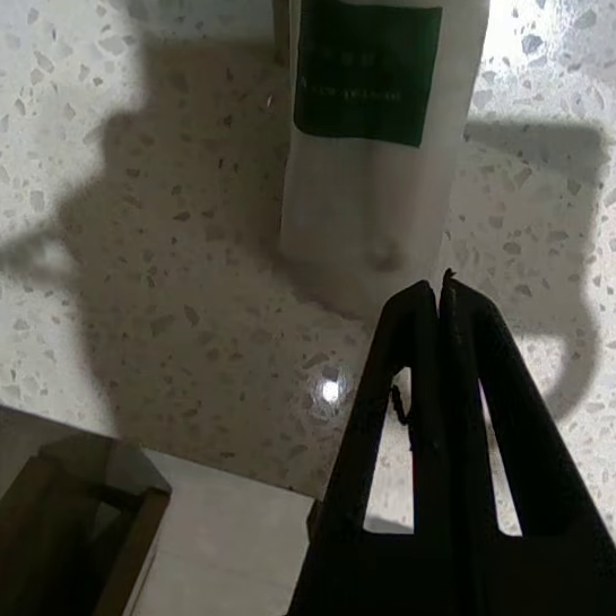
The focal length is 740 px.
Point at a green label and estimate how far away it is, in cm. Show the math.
Pixel: (369, 44)
Edge pixels: (298, 55), (432, 73)
Apparent size = √((432 - 298)² + (73 - 55)²) = 135 px
Physical size ≈ 2.4 cm
Distance = focal length · physical size / apparent size = 740 · 2.4 / 135 = 13.2 cm
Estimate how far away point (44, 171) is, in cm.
17.7
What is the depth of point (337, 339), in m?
0.20
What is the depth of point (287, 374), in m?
0.20
